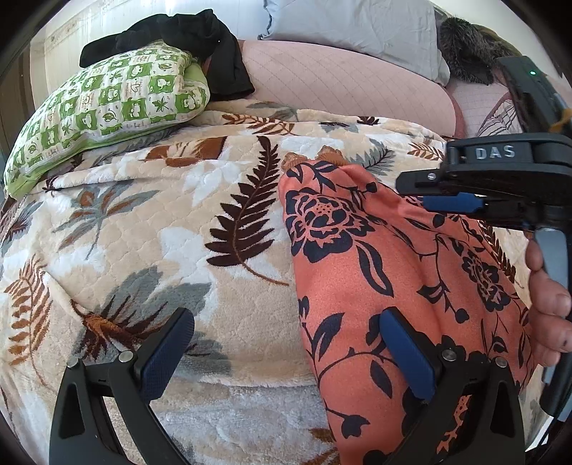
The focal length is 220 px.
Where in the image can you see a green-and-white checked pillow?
(107, 107)

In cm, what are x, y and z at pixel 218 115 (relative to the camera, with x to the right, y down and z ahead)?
(-13.5, -26.4, 37.4)

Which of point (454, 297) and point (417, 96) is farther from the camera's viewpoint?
point (417, 96)

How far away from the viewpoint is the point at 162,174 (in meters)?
0.242

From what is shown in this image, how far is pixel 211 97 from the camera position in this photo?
36.1 cm

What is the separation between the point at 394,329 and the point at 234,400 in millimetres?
105

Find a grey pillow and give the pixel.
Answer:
(357, 25)

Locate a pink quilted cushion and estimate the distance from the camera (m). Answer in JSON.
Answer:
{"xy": [340, 82], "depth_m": 0.388}

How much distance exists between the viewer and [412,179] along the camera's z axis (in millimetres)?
139

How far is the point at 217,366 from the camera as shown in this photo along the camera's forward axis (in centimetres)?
12.4

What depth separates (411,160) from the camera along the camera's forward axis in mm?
340

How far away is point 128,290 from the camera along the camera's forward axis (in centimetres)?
15.1

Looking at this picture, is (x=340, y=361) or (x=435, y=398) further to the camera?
(x=340, y=361)

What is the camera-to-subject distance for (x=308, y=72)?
14.65 inches

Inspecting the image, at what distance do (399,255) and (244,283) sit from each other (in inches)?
4.63

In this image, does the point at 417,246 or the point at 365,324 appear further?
the point at 417,246

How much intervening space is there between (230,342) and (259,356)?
0.023m

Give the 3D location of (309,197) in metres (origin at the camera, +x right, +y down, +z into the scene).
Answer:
(0.019, -0.038, 0.168)

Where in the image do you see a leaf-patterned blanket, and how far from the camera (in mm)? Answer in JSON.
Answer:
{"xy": [178, 214], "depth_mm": 214}

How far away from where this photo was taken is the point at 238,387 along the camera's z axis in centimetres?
11.9

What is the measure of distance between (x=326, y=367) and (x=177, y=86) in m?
0.403
